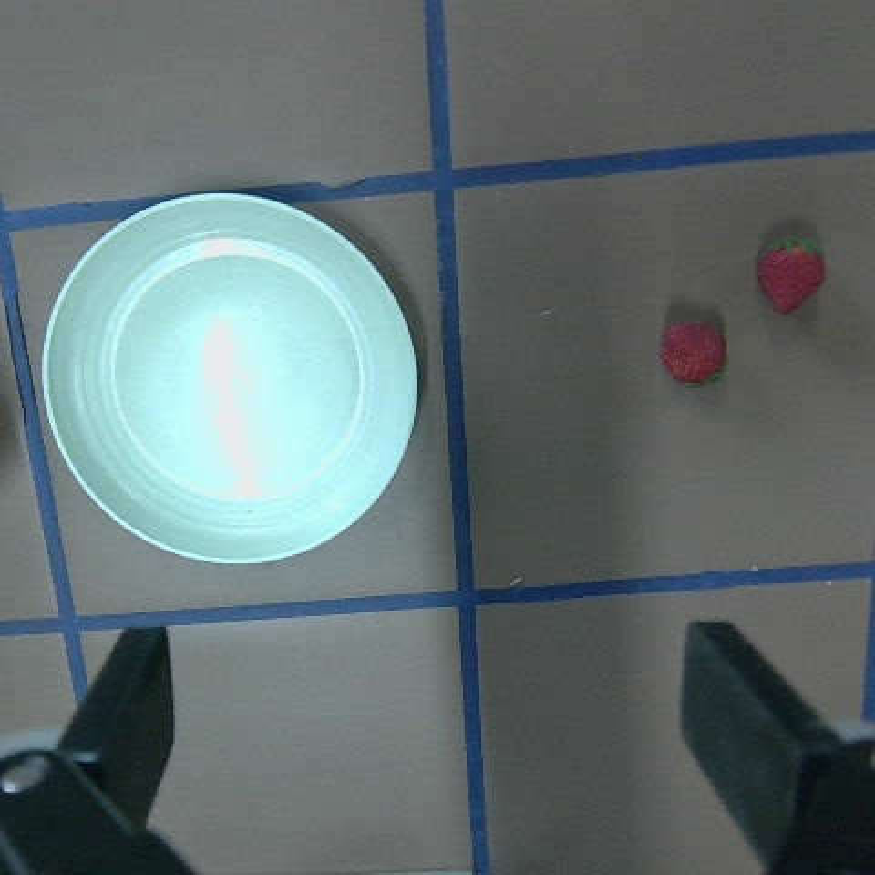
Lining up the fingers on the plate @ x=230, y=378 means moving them nine centimetres left and one centimetre up.
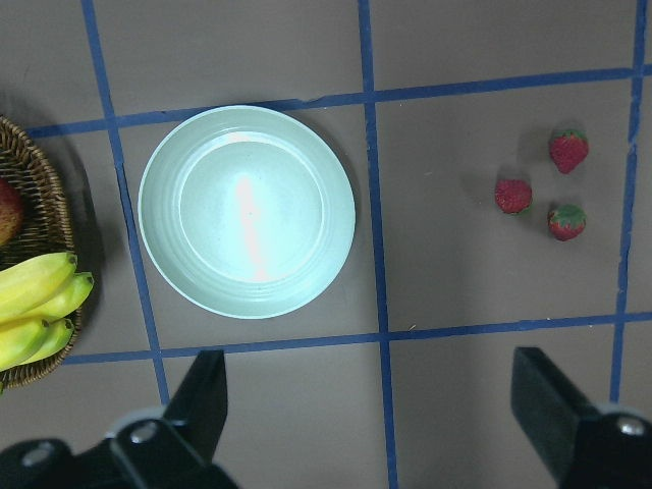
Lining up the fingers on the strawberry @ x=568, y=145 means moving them eighteen centimetres right and seven centimetres up.
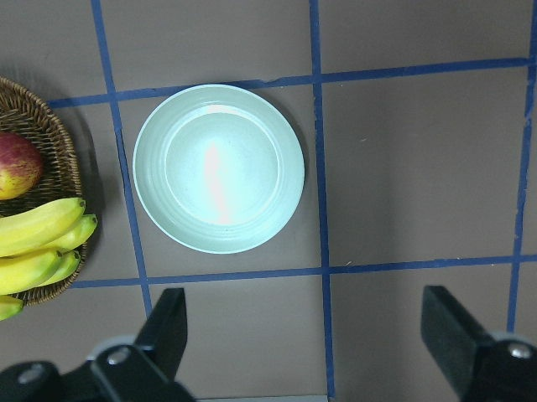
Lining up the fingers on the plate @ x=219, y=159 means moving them eight centimetres left and two centimetres up.
